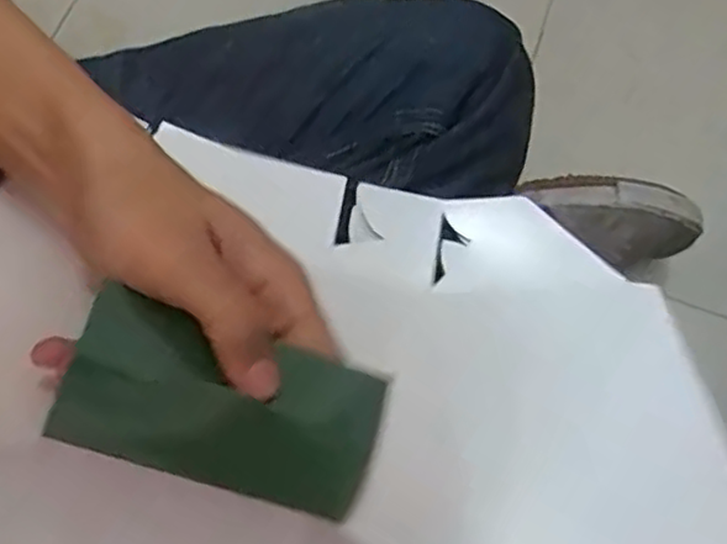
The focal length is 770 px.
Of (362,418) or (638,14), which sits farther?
(638,14)

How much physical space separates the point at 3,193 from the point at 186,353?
0.14m

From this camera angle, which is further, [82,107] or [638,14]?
[638,14]

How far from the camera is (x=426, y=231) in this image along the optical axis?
1.461ft

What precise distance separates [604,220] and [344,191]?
20.3 cm

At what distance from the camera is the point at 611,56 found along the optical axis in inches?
31.83

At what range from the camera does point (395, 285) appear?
434 millimetres

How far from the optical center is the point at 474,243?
0.45 meters

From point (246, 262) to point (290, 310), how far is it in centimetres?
2.4

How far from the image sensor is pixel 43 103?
0.955 ft

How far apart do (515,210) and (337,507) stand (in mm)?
239

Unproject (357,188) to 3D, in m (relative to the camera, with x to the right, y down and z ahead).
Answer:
(-0.004, -0.047, 0.435)

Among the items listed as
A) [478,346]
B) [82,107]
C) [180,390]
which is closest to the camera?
[180,390]

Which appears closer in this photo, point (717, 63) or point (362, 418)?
point (362, 418)

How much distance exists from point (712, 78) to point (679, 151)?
11.1cm

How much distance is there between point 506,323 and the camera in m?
0.42

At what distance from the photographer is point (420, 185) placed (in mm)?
442

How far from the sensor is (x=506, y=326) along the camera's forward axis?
0.42m

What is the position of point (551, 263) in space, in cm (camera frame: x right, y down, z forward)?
(10.5, -0.5, 43.6)

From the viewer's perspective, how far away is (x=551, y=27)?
0.84 metres

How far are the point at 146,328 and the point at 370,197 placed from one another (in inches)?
8.02

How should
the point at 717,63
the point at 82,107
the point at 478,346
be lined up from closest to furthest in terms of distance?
the point at 82,107
the point at 478,346
the point at 717,63

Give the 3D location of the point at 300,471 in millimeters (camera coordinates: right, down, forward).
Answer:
(-21, 68, 265)
